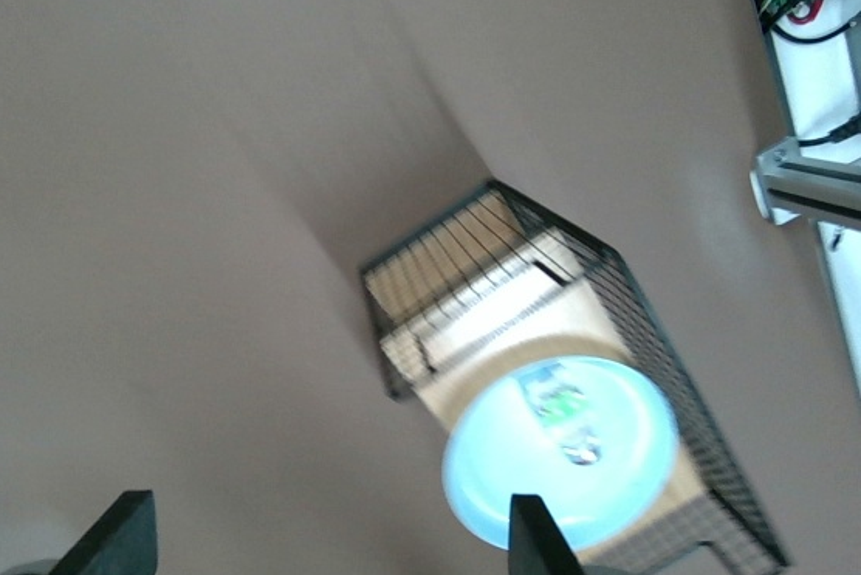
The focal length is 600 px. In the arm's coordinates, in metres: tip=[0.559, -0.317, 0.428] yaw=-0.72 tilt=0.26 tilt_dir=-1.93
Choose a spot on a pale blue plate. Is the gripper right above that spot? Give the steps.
Pale blue plate: at (500, 454)
Spot straight below the gripper: (317, 221)
Gap right in the image ≈ 0.141 m
Gap up in the image ≈ -0.169 m
Image right, in the arm's axes = (cos(yaw), sin(yaw)) = (cos(-0.72), sin(-0.72)) = (0.752, -0.659)
Image up, in the arm's axes = (-sin(yaw), cos(yaw)) = (0.659, 0.752)
Move = gap right × image right + gap up × image up = 0.141 × (0.752, -0.659) + (-0.169) × (0.659, 0.752) = (-0.005, -0.220) m
Target = tip + move = (0.559, -0.317) + (-0.005, -0.220) = (0.554, -0.537) m
Length of the move = √((-0.005)² + (-0.220)²) = 0.220 m
Lined up (within 0.02 m)? 0.220 ≥ 0.02, so no
